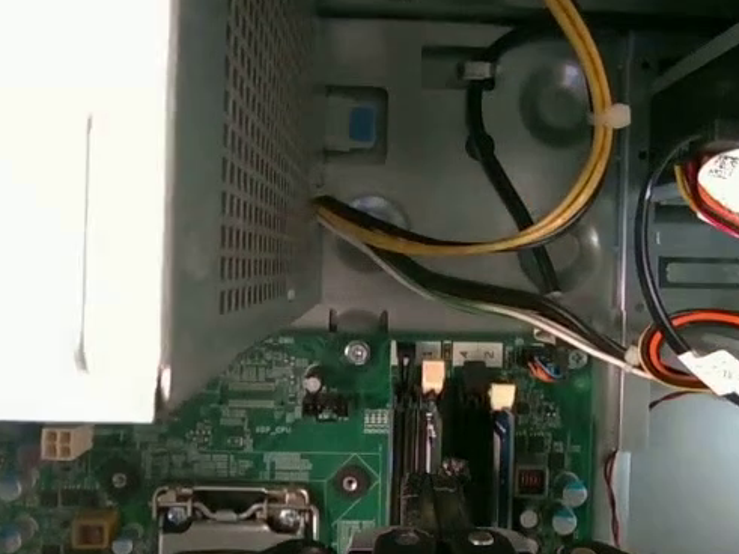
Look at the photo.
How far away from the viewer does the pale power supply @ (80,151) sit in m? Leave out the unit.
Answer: 0.054
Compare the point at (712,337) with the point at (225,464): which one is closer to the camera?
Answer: point at (712,337)
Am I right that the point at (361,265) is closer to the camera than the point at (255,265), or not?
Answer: No
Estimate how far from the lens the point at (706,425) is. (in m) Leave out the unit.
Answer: 0.211
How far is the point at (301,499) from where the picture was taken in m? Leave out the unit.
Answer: 0.196
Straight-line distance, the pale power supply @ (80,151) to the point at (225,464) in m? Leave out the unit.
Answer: 0.163
